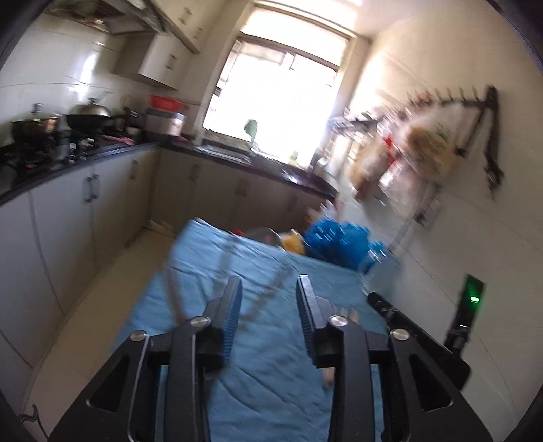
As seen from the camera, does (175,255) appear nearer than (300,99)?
Yes

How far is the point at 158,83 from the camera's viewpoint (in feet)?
4.274

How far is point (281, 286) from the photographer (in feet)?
1.711

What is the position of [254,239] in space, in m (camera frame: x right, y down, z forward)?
(-0.074, 0.060, 1.031)

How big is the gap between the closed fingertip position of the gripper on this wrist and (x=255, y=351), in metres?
0.268

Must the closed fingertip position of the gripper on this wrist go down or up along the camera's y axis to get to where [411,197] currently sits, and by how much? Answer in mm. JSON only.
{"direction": "up", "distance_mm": 162}

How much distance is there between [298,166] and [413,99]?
1.337 m

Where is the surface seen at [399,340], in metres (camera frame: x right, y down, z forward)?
(0.051, 0.044, 0.060)

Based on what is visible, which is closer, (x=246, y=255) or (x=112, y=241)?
(x=246, y=255)

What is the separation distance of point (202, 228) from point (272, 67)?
1.965 meters

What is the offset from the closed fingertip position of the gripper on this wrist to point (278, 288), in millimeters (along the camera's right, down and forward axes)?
(21, 118, 380)

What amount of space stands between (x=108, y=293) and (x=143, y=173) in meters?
0.844

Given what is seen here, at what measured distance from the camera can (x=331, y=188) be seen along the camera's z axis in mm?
1713

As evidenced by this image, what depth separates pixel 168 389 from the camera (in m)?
0.044

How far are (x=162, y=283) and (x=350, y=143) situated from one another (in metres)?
1.631

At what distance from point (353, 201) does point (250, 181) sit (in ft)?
2.457

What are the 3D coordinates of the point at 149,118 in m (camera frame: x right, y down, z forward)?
(-0.913, -0.826, 1.234)

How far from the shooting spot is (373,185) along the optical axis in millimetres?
1052

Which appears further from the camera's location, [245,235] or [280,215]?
[280,215]

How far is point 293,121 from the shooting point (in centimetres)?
191.1

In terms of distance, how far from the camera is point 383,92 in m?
1.121

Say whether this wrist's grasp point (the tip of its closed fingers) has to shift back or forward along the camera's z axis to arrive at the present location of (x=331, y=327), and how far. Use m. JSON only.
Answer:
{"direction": "back", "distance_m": 0.056}

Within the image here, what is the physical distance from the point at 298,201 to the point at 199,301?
51.46 inches

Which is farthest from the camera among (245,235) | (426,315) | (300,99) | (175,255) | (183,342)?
(300,99)

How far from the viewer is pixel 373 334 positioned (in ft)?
0.229

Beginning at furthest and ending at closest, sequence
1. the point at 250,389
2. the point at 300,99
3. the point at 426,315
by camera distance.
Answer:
the point at 300,99 > the point at 426,315 > the point at 250,389

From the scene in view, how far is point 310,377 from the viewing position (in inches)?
11.87
